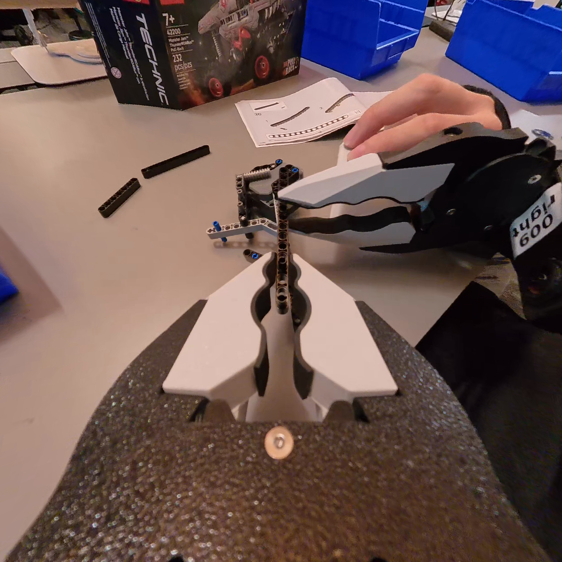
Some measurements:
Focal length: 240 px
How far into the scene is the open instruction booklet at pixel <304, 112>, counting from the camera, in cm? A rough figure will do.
Its depth is about 36 cm.
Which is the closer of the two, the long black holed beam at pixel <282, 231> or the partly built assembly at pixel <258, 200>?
The long black holed beam is in front.
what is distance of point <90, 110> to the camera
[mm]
I'd estimate 325 mm.
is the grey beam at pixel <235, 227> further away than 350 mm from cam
no
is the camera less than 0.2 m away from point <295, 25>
no
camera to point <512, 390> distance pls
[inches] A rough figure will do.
About 7 in from the camera.
